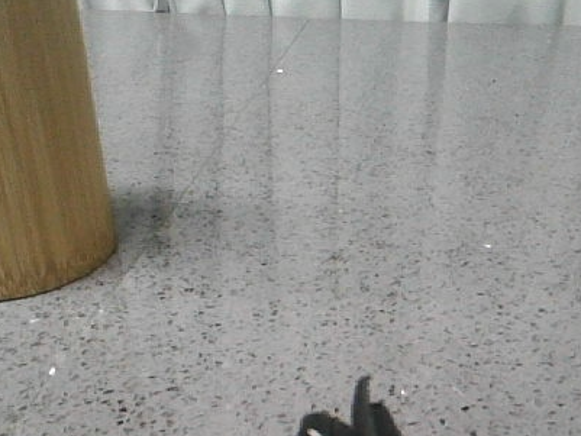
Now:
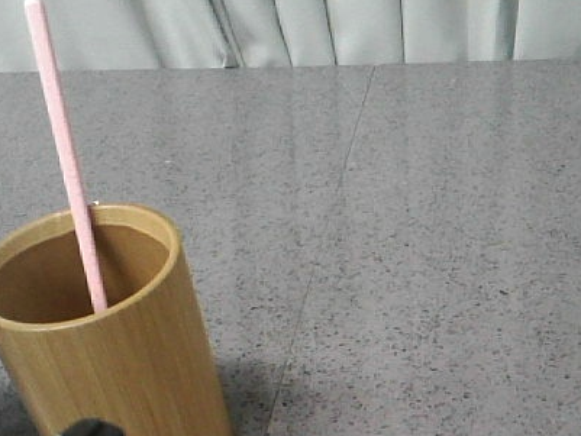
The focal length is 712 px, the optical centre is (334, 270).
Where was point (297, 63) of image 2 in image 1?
[231, 11]
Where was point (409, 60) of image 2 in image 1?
[345, 14]
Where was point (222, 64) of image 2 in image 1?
[153, 8]
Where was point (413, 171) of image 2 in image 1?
[342, 79]
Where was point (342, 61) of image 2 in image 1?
[277, 12]
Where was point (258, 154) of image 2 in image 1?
[181, 62]
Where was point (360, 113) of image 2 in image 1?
[291, 44]
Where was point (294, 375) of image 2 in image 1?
[195, 198]
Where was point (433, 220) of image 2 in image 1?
[361, 107]
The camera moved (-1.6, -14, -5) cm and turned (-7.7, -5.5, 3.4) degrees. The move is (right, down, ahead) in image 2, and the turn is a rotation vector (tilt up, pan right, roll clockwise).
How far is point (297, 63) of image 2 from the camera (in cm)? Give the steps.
Same point in image 1: (231, 11)
Lens distortion: small
With the camera's turn undone = (231, 11) rotated by (7.7, 5.5, -3.4) degrees = (277, -95)
Disparity in y = -95 - 63 = -158 px
Pixels from centre = -95 - 270 = -365 px
Depth = (focal length * move down - pixels from centre * move ahead) / disparity = (712 * (-14) - (-365) * (-5)) / (-158) = (-9968 - 1825) / (-158) = -11793 / (-158) = 74.6 cm
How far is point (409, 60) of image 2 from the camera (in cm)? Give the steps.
Same point in image 1: (345, 14)
Lens distortion: small
With the camera's turn undone = (345, 14) rotated by (7.7, 5.5, -3.4) degrees = (397, -104)
Disparity in y = -104 - 60 = -164 px
Pixels from centre = -104 - 270 = -374 px
Depth = (focal length * move down - pixels from centre * move ahead) / disparity = (712 * (-14) - (-374) * (-5)) / (-164) = (-9968 - 1870) / (-164) = -11838 / (-164) = 72.2 cm
